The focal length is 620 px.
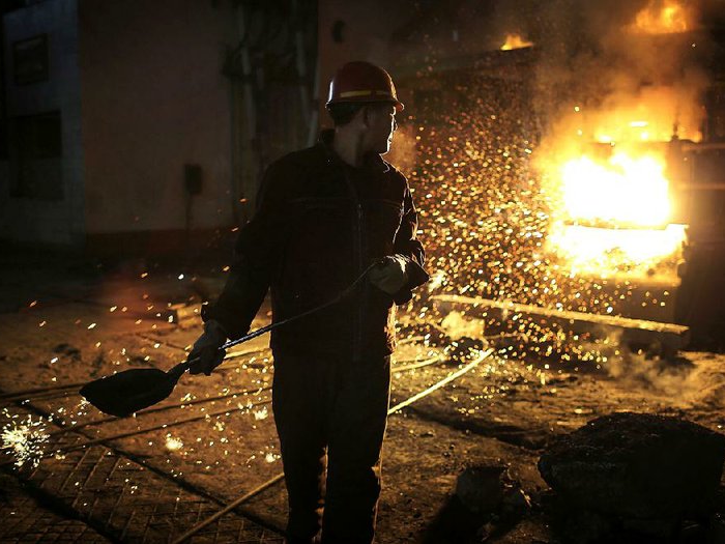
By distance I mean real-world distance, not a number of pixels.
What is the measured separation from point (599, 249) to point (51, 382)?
25.4 ft

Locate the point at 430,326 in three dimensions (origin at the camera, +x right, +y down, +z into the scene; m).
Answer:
(0.85, 0.68, 7.76)

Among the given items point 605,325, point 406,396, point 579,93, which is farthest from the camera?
point 579,93

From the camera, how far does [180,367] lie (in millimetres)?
2577

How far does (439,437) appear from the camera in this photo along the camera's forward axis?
4574 millimetres

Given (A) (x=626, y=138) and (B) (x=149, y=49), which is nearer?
(A) (x=626, y=138)

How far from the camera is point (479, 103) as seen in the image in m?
13.2

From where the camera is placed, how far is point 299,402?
2.56 m

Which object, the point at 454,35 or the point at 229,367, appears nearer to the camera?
the point at 229,367

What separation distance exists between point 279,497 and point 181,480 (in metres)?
0.68

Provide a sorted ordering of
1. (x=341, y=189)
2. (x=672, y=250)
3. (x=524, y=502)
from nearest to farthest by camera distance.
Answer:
(x=341, y=189)
(x=524, y=502)
(x=672, y=250)

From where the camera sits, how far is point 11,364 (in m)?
6.28

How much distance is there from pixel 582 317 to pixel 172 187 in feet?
35.6

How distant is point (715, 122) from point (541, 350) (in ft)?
18.3

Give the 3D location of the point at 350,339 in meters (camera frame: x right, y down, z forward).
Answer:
(-0.05, 0.28, 2.58)

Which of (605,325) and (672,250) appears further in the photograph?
(672,250)

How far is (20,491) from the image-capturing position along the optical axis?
3.70 m

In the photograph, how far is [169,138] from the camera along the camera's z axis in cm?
1471

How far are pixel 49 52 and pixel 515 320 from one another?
1232cm

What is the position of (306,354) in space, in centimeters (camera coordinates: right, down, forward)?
(-23, 34, 255)

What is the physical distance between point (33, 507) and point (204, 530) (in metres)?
1.03

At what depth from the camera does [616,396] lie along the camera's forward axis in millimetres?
5493

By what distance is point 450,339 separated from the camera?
288 inches
